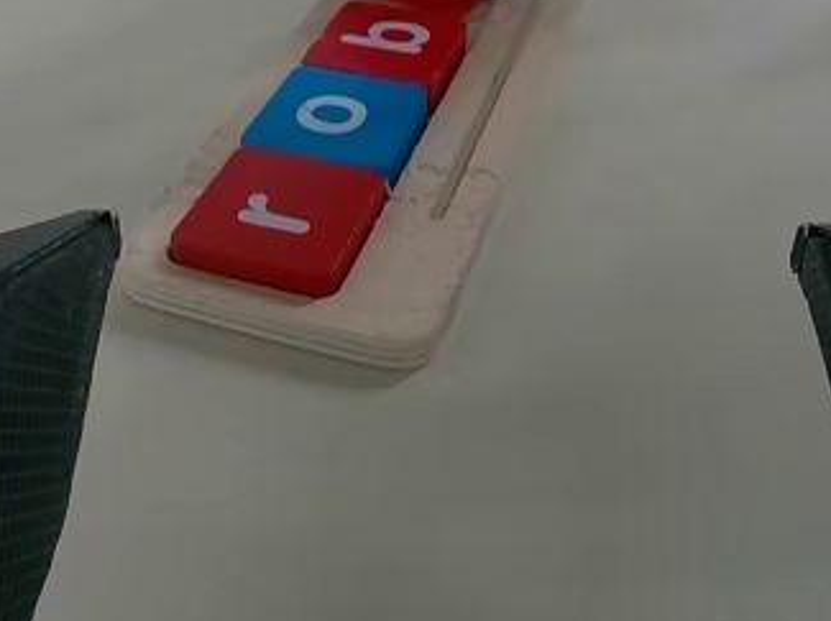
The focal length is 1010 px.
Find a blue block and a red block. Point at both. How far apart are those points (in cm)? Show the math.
Blue block: pixel (328, 116), depth ≈ 21.6 cm
Red block: pixel (282, 223), depth ≈ 18.9 cm
Gap in the image plane ≈ 2.3 cm
Depth gap = 21.6 − 18.9 = 2.7 cm
Straight-line distance = √(gap in the image plane² + depth gap²) = √(2.3² + 2.7²) = 3.5 cm
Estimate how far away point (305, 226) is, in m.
0.188
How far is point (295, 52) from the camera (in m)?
0.249
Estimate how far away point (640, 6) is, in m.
0.276
